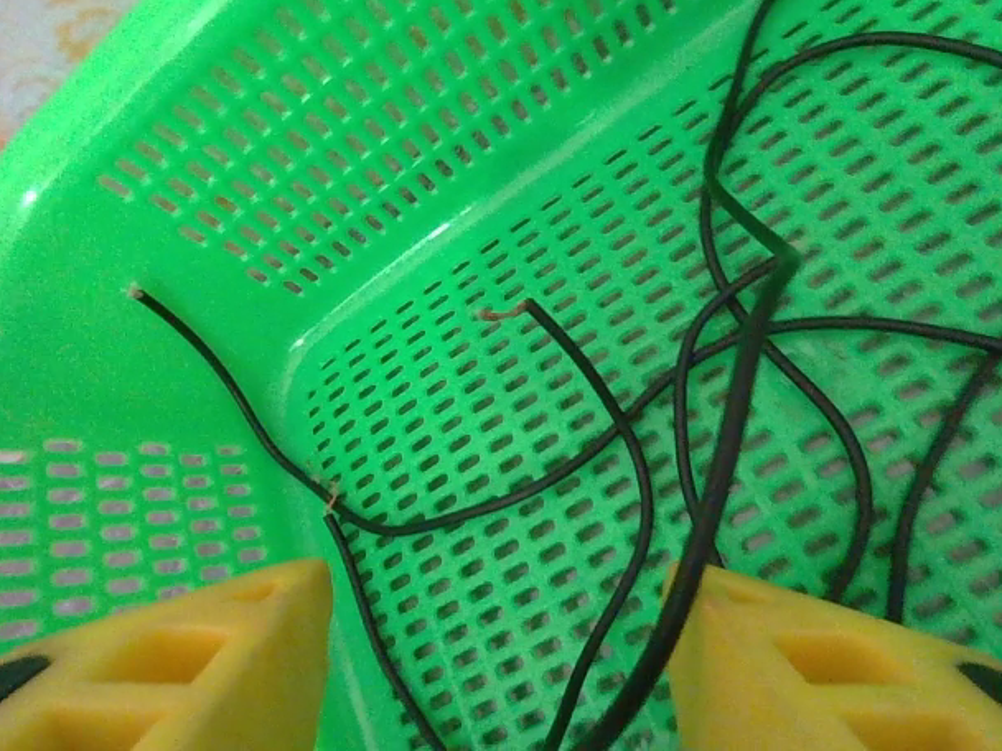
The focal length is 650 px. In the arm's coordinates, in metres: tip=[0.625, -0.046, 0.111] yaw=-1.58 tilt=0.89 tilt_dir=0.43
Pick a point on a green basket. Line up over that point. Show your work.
Green basket: at (376, 124)
Where the gripper would land: (640, 582)
Offset right in the picture ≈ -0.056 m
Offset up in the picture ≈ 0.123 m
Picture right, in the arm's axes = (cos(yaw), sin(yaw)) = (cos(-1.58), sin(-1.58)) = (-0.009, -1.000)
Picture up, in the arm's axes = (-sin(yaw), cos(yaw)) = (1.000, -0.009)
Move = offset right × picture right + offset up × picture up = -0.056 × (-0.009, -1.000) + 0.123 × (1.000, -0.009) = (0.124, 0.055) m
New position = tip + move = (0.625, -0.046) + (0.124, 0.055) = (0.749, 0.009) m
Length of the move = √(0.124² + 0.055²) = 0.136 m
Already lined up (within 0.02 m)? 0.136 ≥ 0.02, so no
